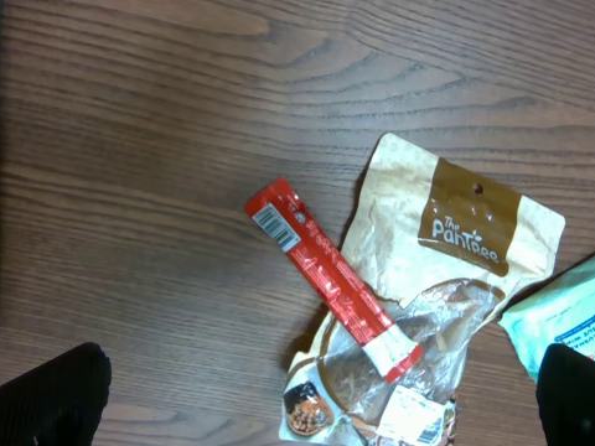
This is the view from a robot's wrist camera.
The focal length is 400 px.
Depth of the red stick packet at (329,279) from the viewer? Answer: 27 centimetres
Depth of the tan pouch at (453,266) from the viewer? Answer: 26 centimetres
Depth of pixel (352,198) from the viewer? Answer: 27 centimetres
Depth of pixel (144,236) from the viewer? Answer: 27 centimetres
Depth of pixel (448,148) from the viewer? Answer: 27 centimetres
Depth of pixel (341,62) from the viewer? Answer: 25 centimetres
